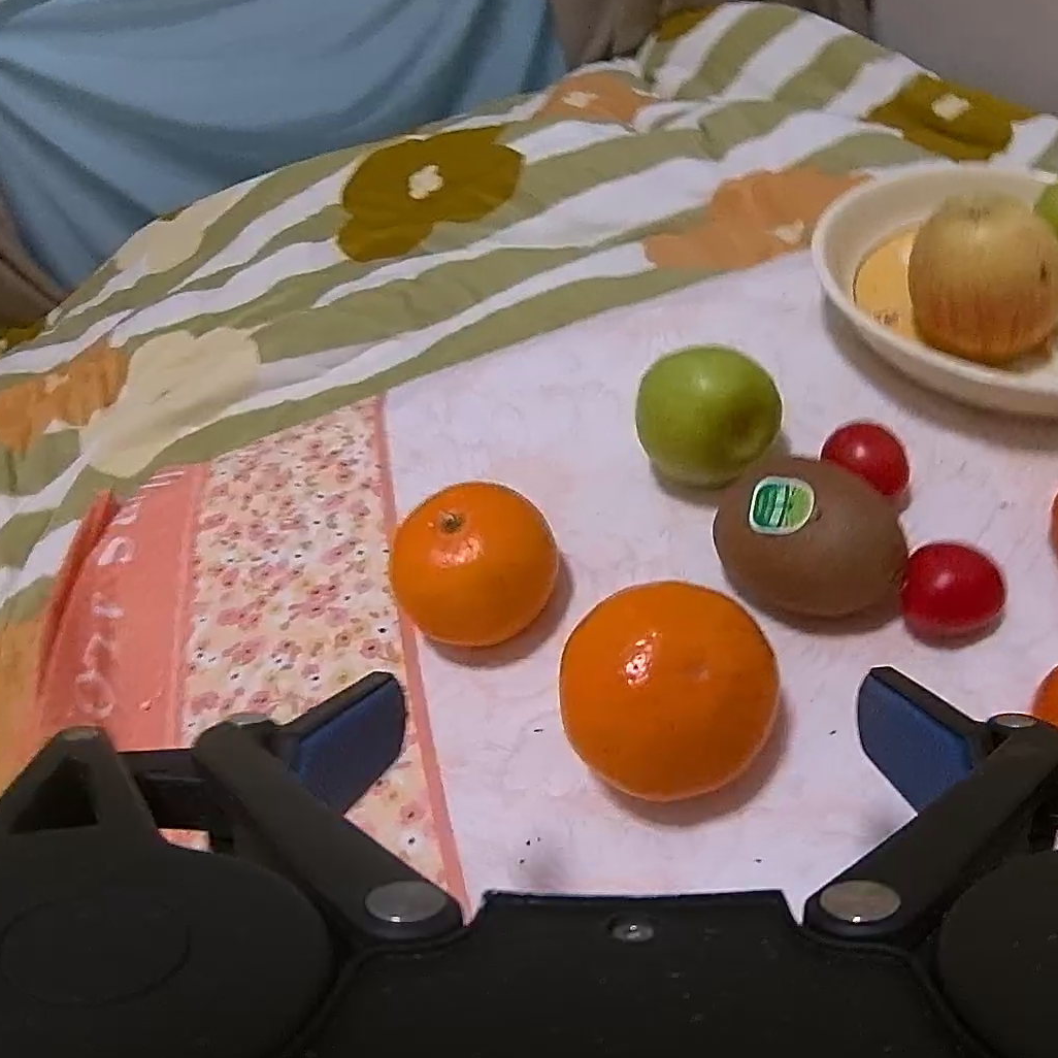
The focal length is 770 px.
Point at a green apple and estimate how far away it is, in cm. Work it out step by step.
Pixel: (705, 406)
Edge pixels: (650, 457), (760, 366)
Size in pixels = √((760 - 650)² + (457 - 366)²) = 143 px
Actual size ≈ 5.3 cm
Distance from the camera = focal length · actual size / size in pixels = 770 · 5.3 / 143 = 28.5 cm
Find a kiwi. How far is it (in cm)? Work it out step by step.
Pixel: (808, 540)
Edge pixels: (714, 520), (905, 555)
Size in pixels = √((905 - 714)² + (555 - 520)²) = 194 px
Actual size ≈ 6.3 cm
Distance from the camera = focal length · actual size / size in pixels = 770 · 6.3 / 194 = 25.0 cm
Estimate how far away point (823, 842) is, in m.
0.200
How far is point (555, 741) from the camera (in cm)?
23.8
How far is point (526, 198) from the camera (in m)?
0.835
